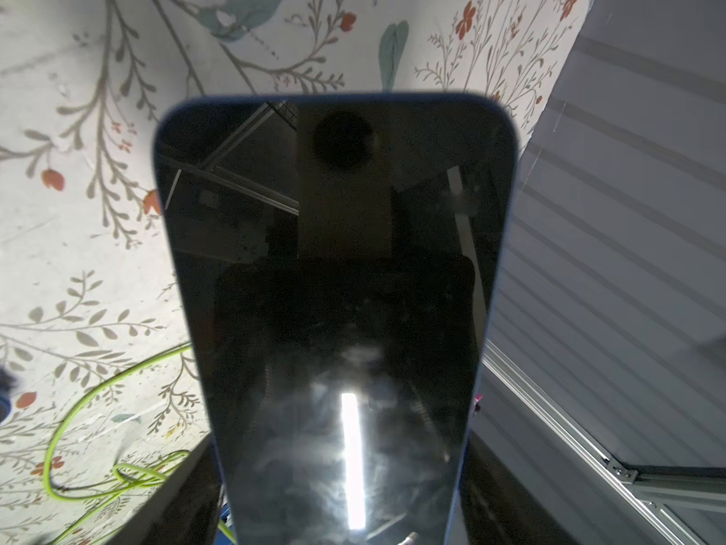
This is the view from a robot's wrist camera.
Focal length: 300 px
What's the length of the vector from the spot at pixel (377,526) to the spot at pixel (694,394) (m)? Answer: 0.565 meters
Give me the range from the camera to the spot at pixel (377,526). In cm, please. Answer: 8.9 centimeters
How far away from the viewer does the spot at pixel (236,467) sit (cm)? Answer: 7.6 centimeters
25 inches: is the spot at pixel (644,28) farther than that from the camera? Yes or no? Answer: No
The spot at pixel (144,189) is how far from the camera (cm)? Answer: 10.2 centimeters
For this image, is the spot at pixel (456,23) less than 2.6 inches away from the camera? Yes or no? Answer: No
